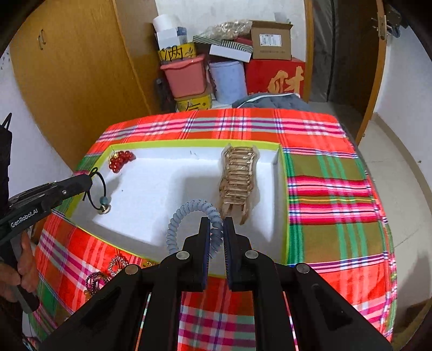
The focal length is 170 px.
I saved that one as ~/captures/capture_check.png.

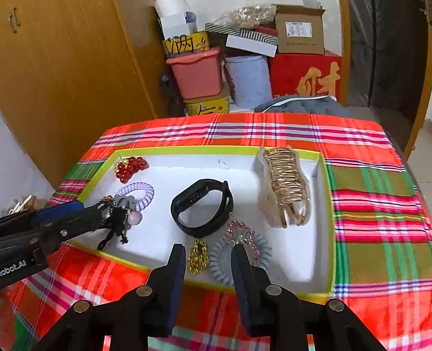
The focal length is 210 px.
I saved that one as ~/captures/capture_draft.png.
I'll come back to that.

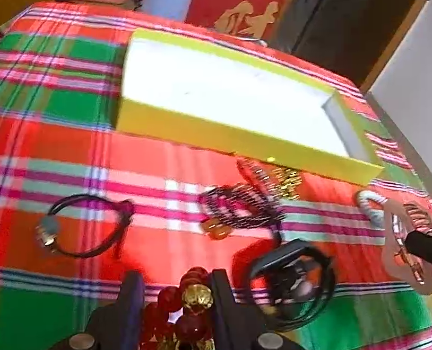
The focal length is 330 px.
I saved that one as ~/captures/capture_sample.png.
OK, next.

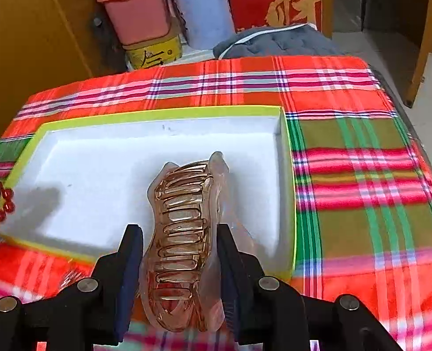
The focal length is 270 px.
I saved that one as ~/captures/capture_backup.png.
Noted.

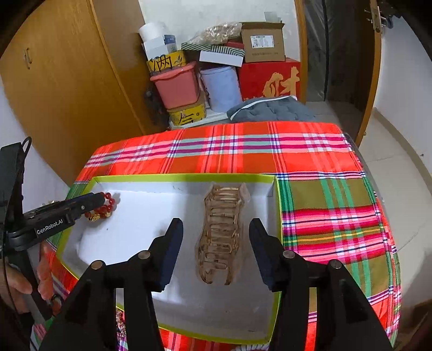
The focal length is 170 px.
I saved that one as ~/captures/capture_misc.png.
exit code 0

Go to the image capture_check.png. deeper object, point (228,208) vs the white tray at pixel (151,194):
white tray at pixel (151,194)
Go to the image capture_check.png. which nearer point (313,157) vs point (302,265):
point (302,265)
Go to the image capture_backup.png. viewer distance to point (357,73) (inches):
12
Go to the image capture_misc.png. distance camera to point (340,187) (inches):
6
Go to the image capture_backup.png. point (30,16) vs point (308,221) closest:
point (308,221)
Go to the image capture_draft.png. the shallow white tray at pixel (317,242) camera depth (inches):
7
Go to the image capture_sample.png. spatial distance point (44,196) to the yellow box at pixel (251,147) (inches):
7
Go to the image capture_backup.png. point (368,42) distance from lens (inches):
52
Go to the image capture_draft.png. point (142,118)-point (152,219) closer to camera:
point (152,219)
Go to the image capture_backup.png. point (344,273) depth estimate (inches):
7
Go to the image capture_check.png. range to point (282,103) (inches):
28
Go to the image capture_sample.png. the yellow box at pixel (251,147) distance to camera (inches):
11
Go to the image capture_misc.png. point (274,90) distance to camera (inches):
34
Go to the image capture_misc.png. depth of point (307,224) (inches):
6
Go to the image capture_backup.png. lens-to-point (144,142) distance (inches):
11
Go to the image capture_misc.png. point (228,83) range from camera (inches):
30
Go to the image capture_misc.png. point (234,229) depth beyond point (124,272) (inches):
2
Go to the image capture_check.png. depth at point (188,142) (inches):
9
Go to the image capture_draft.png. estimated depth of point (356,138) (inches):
11
